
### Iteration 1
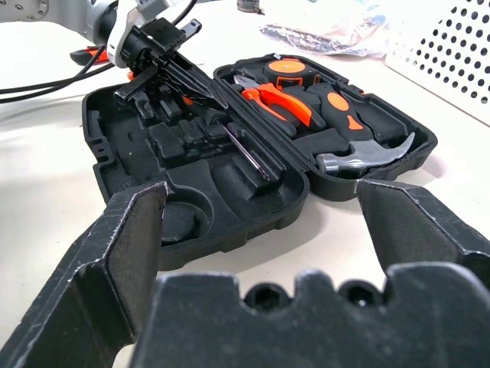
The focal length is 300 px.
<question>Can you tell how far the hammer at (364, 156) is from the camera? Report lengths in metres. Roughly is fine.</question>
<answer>0.27 metres</answer>
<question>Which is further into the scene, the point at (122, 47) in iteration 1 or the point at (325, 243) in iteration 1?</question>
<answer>the point at (122, 47) in iteration 1</answer>

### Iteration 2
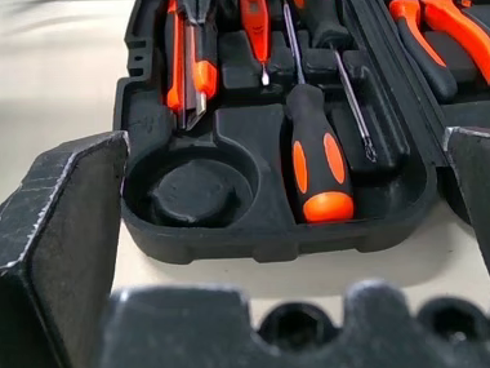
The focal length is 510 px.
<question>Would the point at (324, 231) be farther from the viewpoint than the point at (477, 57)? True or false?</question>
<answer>false</answer>
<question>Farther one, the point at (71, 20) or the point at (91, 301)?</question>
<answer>the point at (71, 20)</answer>
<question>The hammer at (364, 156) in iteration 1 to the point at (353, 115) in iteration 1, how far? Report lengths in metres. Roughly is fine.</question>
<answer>0.06 metres</answer>
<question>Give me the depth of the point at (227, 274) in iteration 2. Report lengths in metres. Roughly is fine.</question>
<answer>0.23 metres</answer>
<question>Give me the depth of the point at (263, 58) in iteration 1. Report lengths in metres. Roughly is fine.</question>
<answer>0.41 metres</answer>
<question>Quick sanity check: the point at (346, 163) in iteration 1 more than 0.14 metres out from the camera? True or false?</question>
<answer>true</answer>
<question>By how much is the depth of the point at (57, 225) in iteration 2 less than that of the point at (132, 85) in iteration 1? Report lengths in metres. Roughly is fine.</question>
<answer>0.24 metres</answer>
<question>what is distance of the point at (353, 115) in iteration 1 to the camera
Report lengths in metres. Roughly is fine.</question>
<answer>0.31 metres</answer>
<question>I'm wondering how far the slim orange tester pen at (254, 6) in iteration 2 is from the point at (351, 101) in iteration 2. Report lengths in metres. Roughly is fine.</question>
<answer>0.10 metres</answer>
